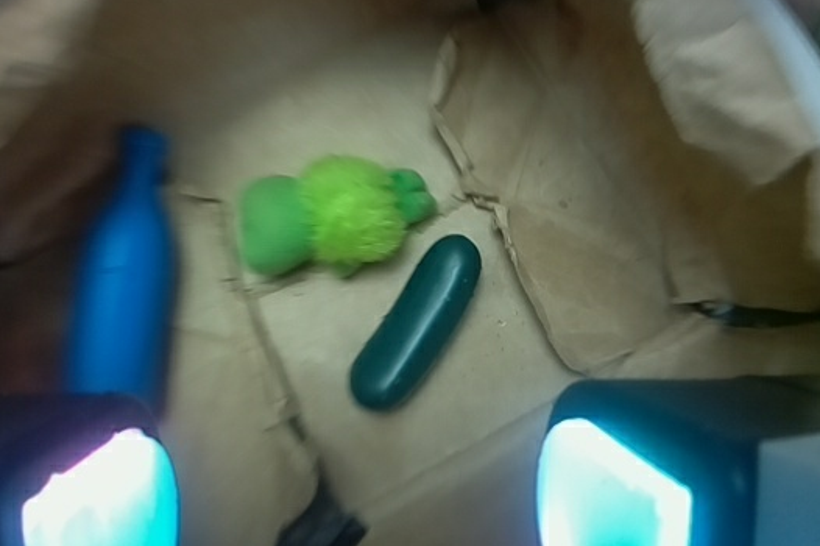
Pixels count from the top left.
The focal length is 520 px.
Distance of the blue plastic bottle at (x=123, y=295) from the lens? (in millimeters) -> 185 mm.
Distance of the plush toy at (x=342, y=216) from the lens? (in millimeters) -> 183 mm.
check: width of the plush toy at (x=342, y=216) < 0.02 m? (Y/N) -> N.
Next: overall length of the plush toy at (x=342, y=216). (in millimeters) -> 73 mm.
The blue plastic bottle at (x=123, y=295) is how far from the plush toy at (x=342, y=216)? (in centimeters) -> 8.4 cm.
